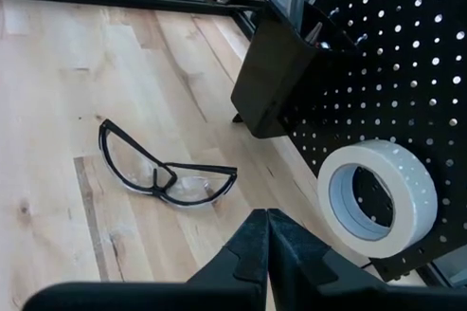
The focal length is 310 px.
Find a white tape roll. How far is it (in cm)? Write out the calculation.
Position in the image: (378, 241)
Edge pixels: (346, 147), (407, 246)
Size in pixels = sqrt((407 - 346)^2 + (246 - 147)^2) = 116 px
Physical size ≈ 10.7 cm
Depth = focal length * physical size / size in pixels = 310 * 10.7 / 116 = 28.6 cm
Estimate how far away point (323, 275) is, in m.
0.061
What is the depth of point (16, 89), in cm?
36.9
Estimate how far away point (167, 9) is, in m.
0.596
